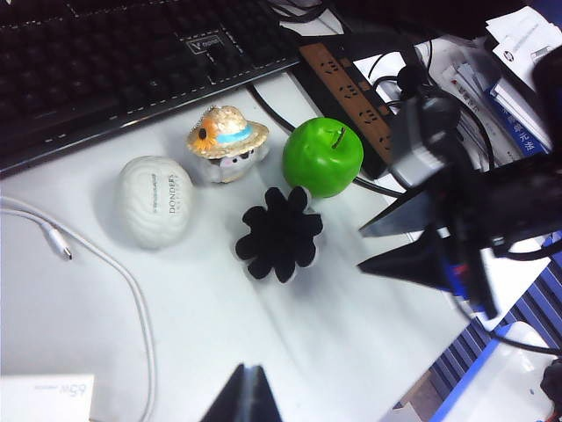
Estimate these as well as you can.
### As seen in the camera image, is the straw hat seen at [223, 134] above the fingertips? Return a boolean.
True.

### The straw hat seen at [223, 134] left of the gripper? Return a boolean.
True

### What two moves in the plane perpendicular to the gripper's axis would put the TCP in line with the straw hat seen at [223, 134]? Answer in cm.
To line the gripper up with the straw hat seen at [223, 134] in its own frame, it should move 5.0 cm to the left and 2.9 cm down.

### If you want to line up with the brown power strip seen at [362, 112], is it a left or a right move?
Right!

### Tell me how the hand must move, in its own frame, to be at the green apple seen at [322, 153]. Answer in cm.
Using the gripper's own axes, the move from the fingertips to the green apple seen at [322, 153] is 3.9 cm to the right, 5.4 cm down and 29.2 cm forward.

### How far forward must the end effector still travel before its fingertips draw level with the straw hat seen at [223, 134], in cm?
That'd be 26.9 cm.

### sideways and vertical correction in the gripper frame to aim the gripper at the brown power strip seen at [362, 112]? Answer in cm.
Aligning the claw with the brown power strip seen at [362, 112] in the gripper's own frame takes 9.6 cm to the right and 5.1 cm down.

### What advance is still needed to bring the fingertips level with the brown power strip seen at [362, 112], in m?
The brown power strip seen at [362, 112] is 0.426 m ahead.

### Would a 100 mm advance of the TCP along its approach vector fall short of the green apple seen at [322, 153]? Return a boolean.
True

